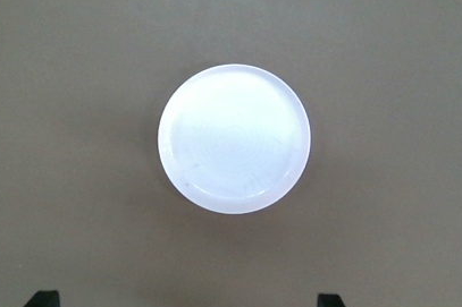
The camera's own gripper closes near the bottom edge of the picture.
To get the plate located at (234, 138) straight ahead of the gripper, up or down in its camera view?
Up.
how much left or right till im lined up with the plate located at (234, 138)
30 millimetres to the right.
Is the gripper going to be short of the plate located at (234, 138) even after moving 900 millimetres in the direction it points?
No.
